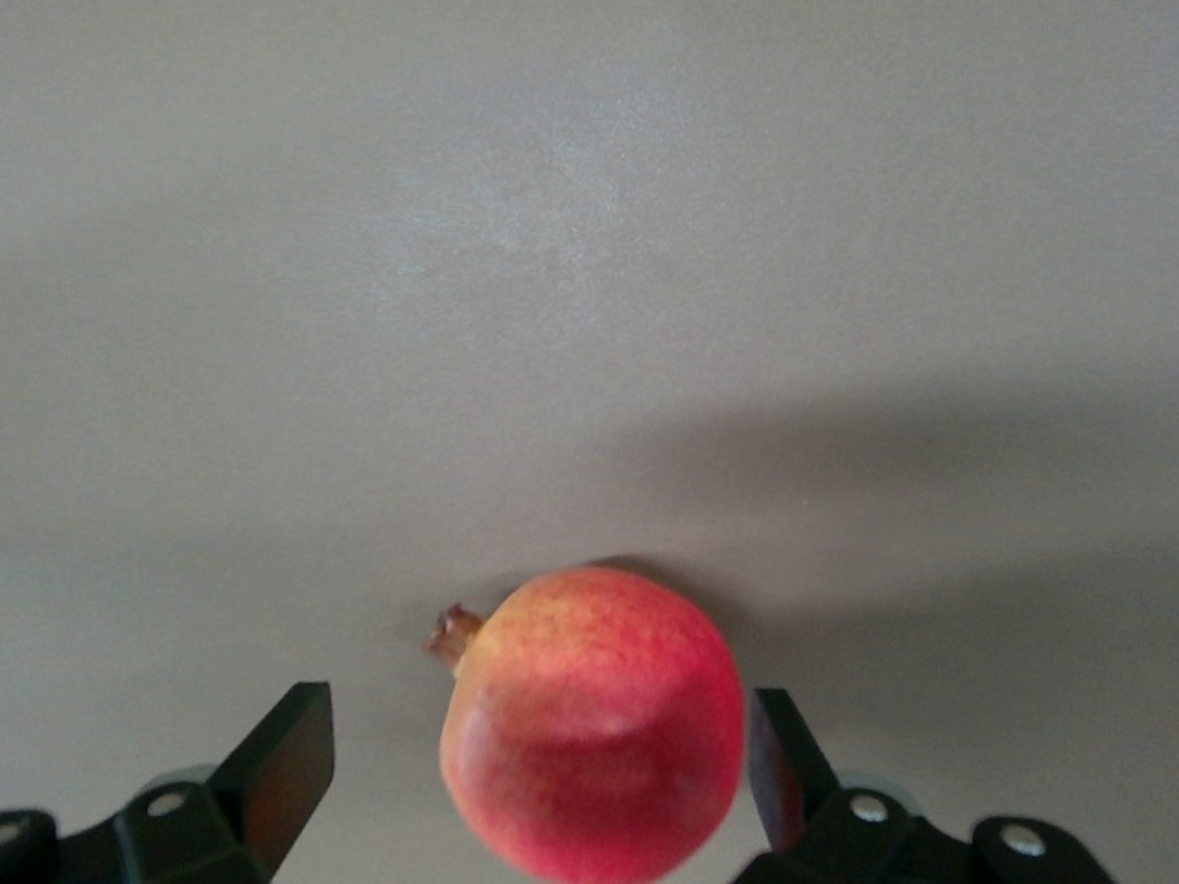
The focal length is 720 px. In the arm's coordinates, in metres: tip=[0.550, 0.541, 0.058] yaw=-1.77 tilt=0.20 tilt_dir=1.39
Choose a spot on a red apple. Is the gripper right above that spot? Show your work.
Red apple: pixel (592, 739)
Spot straight below the gripper: (547, 704)
Offset right in the picture ~ 0.010 m
Offset up in the picture ~ -0.006 m
Picture right, in the arm's axes = (cos(yaw), sin(yaw)) = (cos(-1.77), sin(-1.77)) = (-0.198, -0.980)
Picture up, in the arm's axes = (-sin(yaw), cos(yaw)) = (0.980, -0.198)
Move = offset right * picture right + offset up * picture up = 0.010 * (-0.198, -0.980) + (-0.006) * (0.980, -0.198) = (-0.008, -0.009) m
Target = tip + move = (0.550, 0.541) + (-0.008, -0.009) = (0.542, 0.532) m
Distance to move = sqrt((-0.008)**2 + (-0.009)**2) = 0.012 m
Lined up (within 0.02 m)? 0.012 < 0.02, so yes
